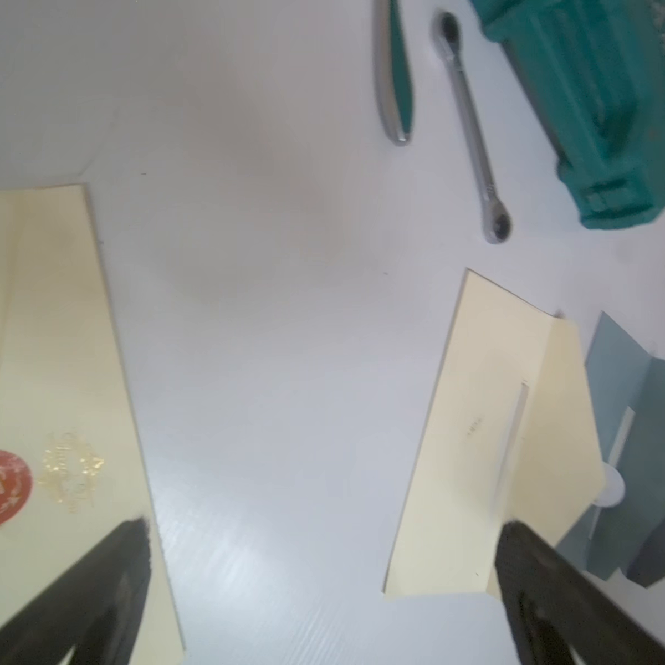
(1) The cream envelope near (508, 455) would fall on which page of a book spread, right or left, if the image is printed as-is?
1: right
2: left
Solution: 1
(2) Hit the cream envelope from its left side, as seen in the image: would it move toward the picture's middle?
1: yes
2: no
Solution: 2
